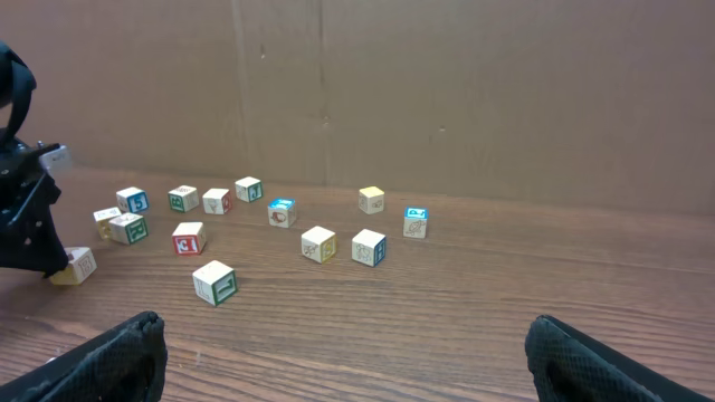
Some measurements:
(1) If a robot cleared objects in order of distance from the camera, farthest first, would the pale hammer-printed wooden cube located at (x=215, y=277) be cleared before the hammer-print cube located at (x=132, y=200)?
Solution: no
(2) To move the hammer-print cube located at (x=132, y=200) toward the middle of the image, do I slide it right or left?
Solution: right
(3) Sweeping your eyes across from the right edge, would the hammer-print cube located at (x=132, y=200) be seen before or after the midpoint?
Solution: after
